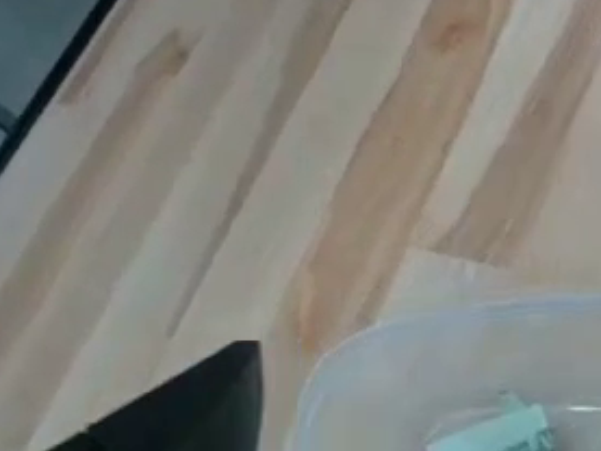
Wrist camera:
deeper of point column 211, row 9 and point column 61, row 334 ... point column 211, row 9
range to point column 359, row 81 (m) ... 0.312
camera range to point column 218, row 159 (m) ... 0.333
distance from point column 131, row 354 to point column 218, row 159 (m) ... 0.095
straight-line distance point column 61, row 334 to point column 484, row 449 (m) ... 0.203
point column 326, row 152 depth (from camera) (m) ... 0.299
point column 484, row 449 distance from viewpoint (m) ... 0.202
